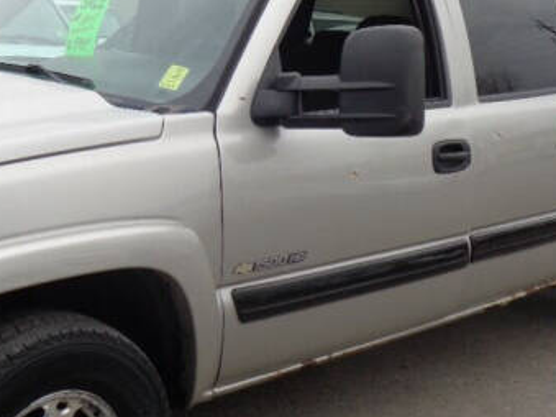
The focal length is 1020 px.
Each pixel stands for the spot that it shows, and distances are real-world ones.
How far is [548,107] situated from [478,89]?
44 centimetres

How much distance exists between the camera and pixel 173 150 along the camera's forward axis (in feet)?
9.70

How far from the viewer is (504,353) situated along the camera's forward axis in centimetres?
534

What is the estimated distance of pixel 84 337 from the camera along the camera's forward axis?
2714 millimetres

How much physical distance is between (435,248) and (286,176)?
2.88 feet

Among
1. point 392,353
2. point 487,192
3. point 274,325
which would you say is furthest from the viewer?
point 392,353

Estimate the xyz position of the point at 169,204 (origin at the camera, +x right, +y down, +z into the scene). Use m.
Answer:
(-0.31, -0.01, 2.91)

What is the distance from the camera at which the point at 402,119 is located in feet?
9.81

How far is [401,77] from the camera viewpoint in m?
2.97

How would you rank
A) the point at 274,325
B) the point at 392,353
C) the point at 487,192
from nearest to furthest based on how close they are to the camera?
the point at 274,325, the point at 487,192, the point at 392,353

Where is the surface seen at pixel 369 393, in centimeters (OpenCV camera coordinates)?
(40, 83, 463)

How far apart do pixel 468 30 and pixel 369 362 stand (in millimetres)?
1745

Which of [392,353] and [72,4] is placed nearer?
[72,4]

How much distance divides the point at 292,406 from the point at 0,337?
2.04m

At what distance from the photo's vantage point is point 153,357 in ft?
10.7

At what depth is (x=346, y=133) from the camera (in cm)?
318

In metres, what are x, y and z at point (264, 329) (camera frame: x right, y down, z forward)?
(-0.04, 0.39, 3.30)

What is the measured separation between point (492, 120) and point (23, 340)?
2173 millimetres

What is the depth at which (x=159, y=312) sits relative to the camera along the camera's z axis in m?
3.12

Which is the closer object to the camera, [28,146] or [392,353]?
[28,146]

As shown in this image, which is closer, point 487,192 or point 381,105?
point 381,105

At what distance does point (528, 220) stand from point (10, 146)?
2408 millimetres

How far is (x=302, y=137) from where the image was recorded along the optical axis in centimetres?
330
